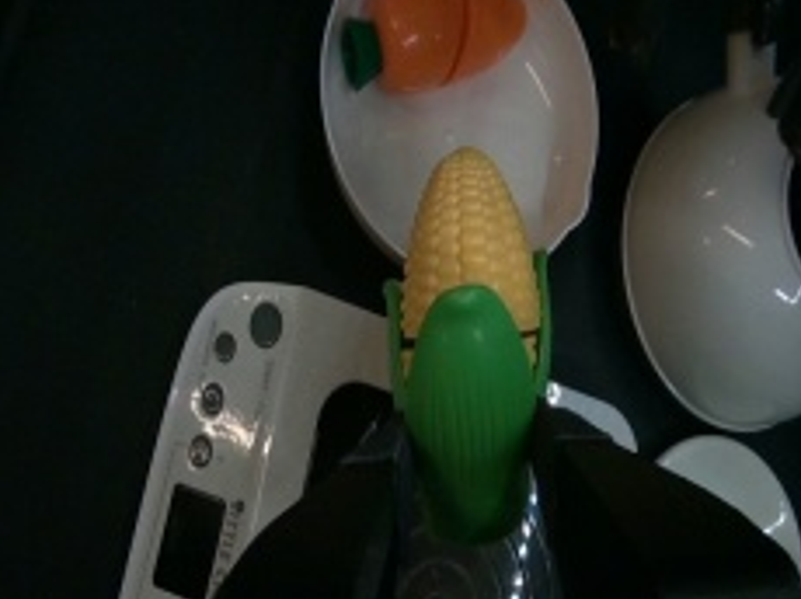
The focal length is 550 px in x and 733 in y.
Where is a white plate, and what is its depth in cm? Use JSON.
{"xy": [534, 109], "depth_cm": 25.2}
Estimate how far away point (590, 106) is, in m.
0.237
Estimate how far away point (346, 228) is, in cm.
24.1
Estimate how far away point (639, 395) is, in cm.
25.8
